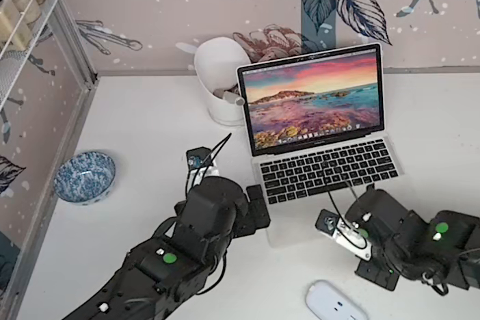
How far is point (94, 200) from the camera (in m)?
0.963
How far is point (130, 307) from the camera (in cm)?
52.5
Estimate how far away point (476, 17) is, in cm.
120.0
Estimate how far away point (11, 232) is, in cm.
96.3
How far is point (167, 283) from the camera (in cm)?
56.0
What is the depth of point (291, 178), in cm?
103.2
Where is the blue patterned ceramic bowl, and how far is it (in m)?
(86, 177), 1.033 m
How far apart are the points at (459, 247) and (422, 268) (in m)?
0.050
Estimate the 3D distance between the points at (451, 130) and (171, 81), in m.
0.678
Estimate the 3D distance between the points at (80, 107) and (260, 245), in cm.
61.8
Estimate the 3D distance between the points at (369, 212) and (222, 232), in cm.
19.0
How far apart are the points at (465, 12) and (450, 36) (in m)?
0.072
